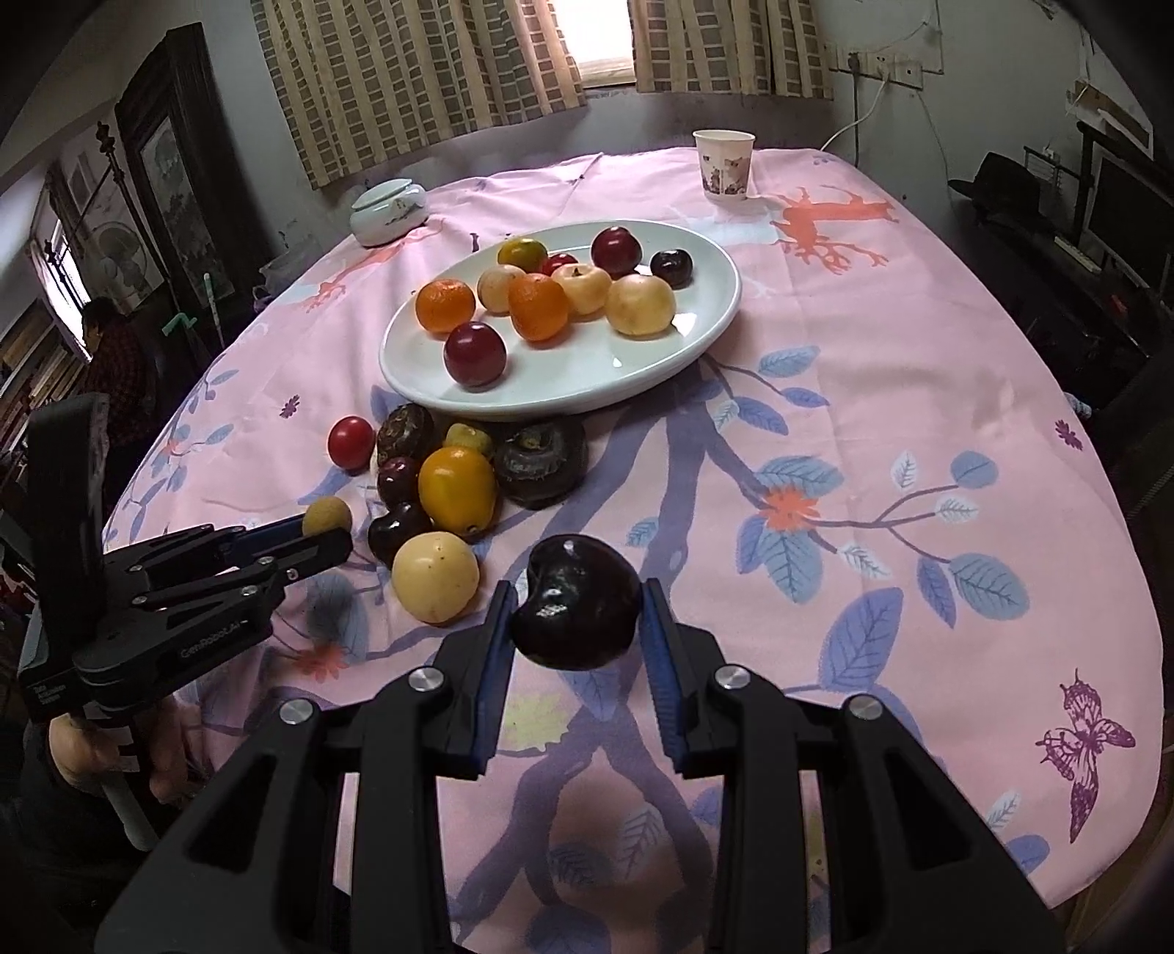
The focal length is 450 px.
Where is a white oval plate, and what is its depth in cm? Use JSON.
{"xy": [593, 369], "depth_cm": 26.7}
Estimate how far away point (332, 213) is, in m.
1.218
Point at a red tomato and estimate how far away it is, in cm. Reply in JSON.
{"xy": [352, 439], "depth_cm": 25.0}
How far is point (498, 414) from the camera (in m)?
0.222
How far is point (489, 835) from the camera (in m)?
0.108
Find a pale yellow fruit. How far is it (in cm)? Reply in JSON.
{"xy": [434, 571], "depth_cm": 17.2}
